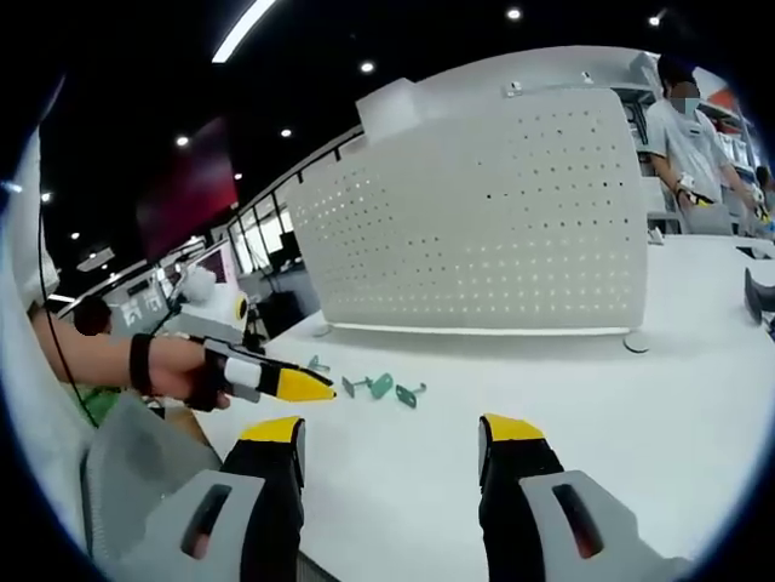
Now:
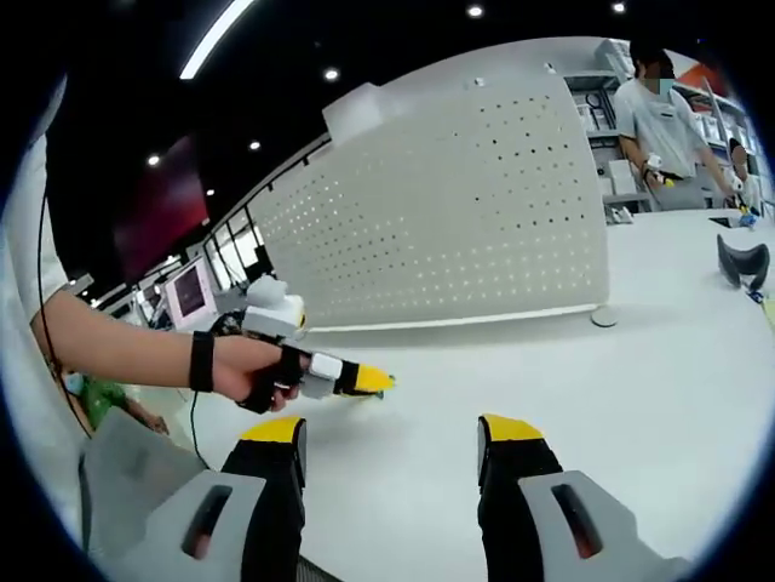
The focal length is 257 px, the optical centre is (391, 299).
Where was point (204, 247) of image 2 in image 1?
[228, 230]
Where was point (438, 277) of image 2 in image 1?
[465, 285]
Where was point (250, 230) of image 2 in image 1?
[275, 217]
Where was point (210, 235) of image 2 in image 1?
[235, 218]
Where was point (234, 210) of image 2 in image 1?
[261, 195]
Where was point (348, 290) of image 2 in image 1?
[371, 289]
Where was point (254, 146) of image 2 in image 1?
[286, 133]
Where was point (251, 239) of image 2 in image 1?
[276, 225]
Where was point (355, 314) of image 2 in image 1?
[377, 314]
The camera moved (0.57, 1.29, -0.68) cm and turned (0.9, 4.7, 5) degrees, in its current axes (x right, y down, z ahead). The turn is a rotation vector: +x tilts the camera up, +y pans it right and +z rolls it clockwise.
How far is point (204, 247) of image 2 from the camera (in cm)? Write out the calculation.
In image 1: (228, 230)
Lens distortion: too large to triangulate
Depth ≈ 490.4 cm
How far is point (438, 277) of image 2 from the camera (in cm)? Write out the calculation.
In image 1: (465, 285)
Lens distortion: small
Without the rotation = (465, 285) rotated by (-0.9, -4.7, -5) degrees = (441, 284)
Disparity in y = 284 − 277 = 7 px, too small to triangulate
Depth ≈ 43.2 cm
